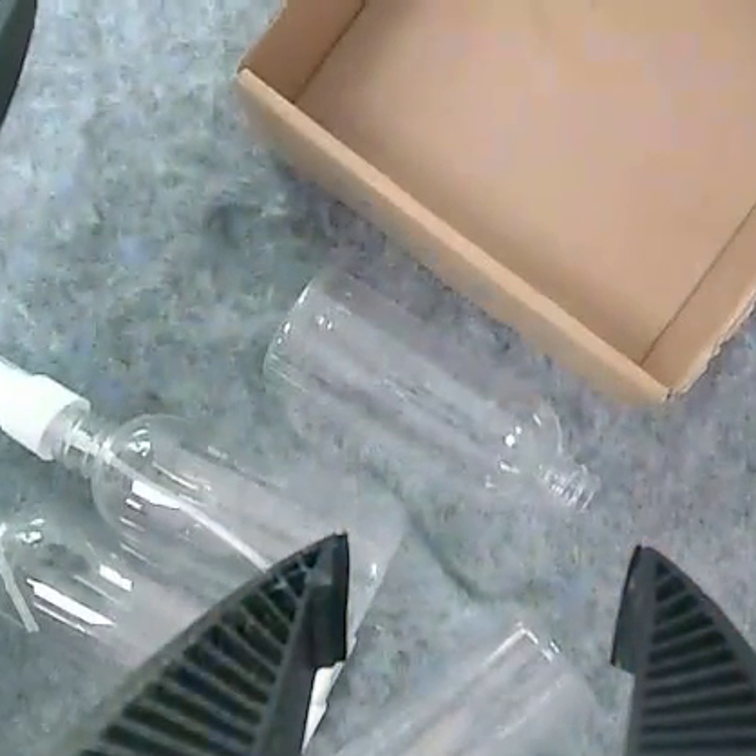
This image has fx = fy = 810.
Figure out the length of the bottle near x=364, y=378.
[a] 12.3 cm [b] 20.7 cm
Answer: [a]
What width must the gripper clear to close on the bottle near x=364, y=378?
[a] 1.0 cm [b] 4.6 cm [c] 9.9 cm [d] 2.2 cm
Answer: [b]
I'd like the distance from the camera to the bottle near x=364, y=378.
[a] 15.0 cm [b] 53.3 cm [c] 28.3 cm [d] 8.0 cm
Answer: [c]
